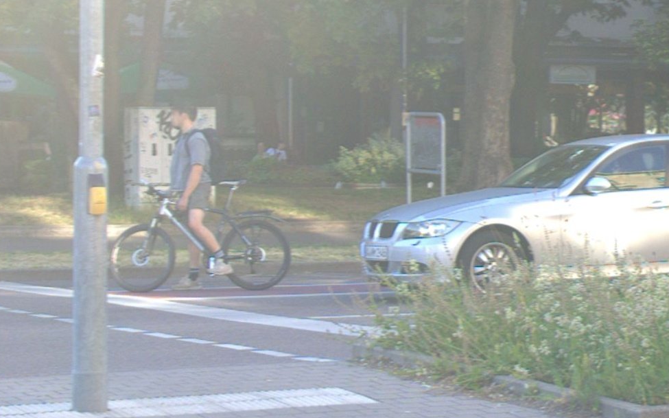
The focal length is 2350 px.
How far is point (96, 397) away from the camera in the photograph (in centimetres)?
1168

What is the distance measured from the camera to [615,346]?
37.9 ft

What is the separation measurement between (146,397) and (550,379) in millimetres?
2018

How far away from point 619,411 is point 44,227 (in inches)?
850

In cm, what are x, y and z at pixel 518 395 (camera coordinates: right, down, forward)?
(90, 91, 1153)

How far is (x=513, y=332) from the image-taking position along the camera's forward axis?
12.5 metres

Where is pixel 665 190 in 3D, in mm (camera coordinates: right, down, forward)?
(2856, -158, 20203)

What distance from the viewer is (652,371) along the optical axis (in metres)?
10.8

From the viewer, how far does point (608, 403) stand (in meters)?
10.8

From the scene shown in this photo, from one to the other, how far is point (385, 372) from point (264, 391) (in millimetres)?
981

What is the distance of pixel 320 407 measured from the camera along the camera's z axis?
1136 centimetres

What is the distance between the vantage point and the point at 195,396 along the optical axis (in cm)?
1177

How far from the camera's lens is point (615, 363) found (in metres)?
11.4

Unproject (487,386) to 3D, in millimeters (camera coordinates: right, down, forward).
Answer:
(762, 876, 11725)

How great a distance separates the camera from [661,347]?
1102 centimetres
